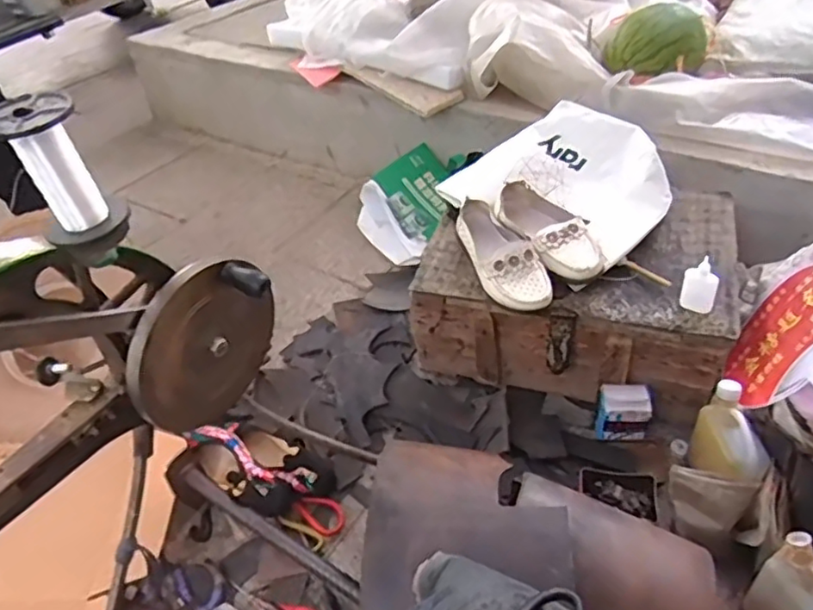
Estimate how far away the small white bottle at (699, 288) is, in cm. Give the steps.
Edges: (706, 255), (694, 313)
Real size ~ 8.0 cm
Size in pixels = sqrt((706 - 694)**2 + (313 - 255)**2) = 59 px
Focal length ~ 620 px
Distance from the camera = focal length * real size / size in pixels = 620 * 8.0 / 59 = 84.1 cm
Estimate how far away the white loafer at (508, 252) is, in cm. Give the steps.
Edges: (468, 200), (534, 312)
Real size ~ 19.8 cm
Size in pixels = sqrt((534 - 468)**2 + (312 - 200)**2) = 130 px
Distance from the camera = focal length * real size / size in pixels = 620 * 19.8 / 130 = 94.4 cm
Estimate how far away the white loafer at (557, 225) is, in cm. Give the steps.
Edges: (504, 185), (597, 276)
Real size ~ 20.0 cm
Size in pixels = sqrt((597 - 504)**2 + (276 - 185)**2) = 130 px
Distance from the camera = focal length * real size / size in pixels = 620 * 20.0 / 130 = 95.4 cm
